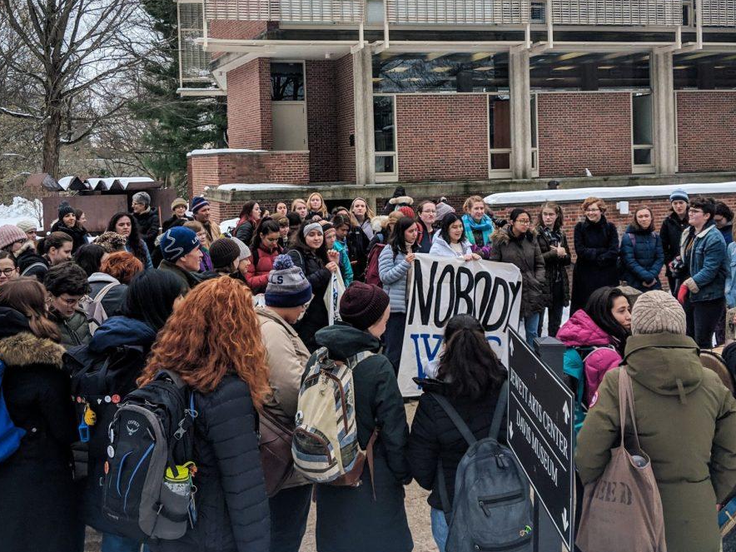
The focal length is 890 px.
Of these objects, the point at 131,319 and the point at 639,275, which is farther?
the point at 639,275

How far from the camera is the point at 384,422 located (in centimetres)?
437

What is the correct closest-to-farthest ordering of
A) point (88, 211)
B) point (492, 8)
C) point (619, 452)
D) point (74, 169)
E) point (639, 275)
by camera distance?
point (619, 452) → point (639, 275) → point (88, 211) → point (492, 8) → point (74, 169)

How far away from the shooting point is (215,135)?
3768cm

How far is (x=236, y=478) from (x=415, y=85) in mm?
21317

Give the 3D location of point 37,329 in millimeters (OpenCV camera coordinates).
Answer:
(-1659, 267, 4530)

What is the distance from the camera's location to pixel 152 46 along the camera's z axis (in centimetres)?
3405

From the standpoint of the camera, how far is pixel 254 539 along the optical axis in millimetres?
3946

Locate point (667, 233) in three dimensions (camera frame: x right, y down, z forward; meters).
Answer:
(3.95, -0.56, 11.58)

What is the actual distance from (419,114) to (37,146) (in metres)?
23.3

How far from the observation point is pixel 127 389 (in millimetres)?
4459

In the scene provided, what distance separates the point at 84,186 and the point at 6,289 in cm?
1524

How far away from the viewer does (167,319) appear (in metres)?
4.50

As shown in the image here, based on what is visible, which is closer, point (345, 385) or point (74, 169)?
point (345, 385)

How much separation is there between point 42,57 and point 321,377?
1217 inches

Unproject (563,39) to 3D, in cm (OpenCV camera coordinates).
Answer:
(517, -627, 2327)

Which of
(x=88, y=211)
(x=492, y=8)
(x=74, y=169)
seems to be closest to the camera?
(x=88, y=211)

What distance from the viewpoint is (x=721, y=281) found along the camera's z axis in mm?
9773

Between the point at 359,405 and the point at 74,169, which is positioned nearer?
the point at 359,405

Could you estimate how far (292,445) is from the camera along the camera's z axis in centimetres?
437

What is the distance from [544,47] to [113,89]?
19.9 metres

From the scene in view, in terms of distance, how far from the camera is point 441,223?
30.8 feet

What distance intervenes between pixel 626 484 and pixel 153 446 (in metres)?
1.99
